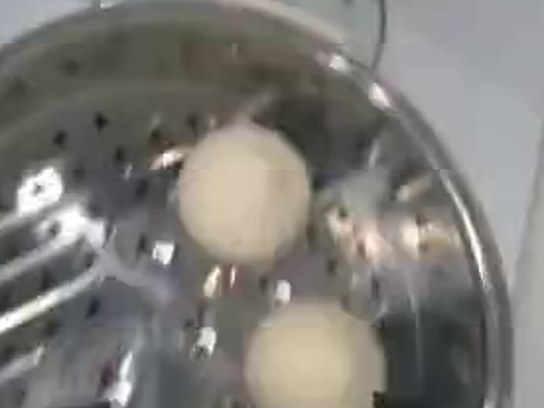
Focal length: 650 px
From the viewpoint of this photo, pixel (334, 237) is 15.2 in away.
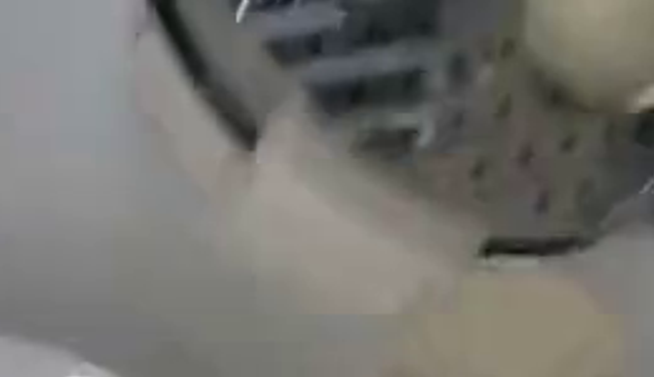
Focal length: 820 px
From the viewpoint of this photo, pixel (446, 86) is 14.0 in away.
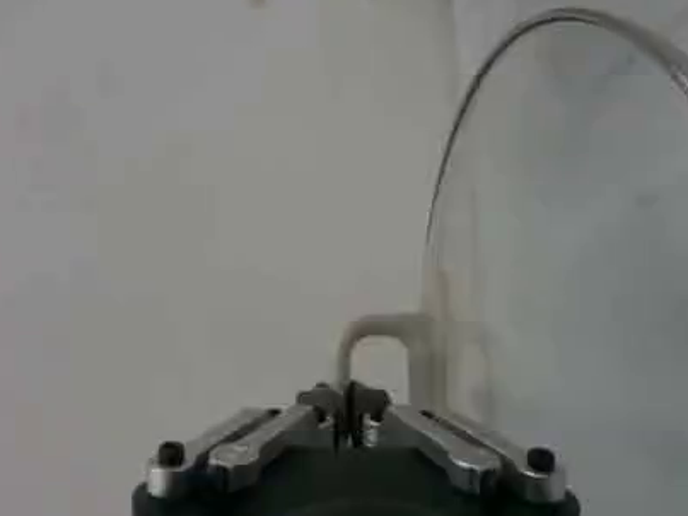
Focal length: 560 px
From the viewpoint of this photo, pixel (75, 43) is 21.5 in away.
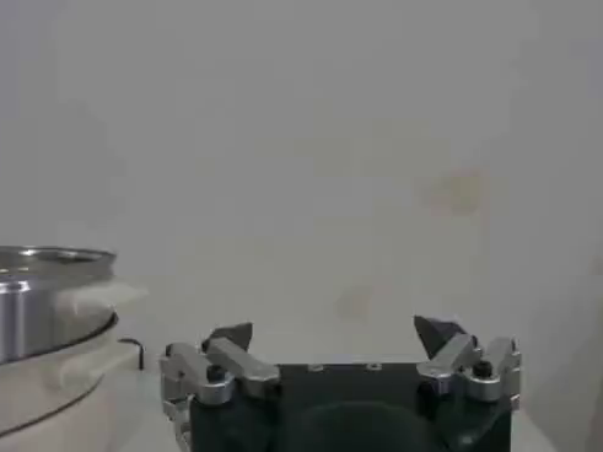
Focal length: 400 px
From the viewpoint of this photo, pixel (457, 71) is 23.5 in away.
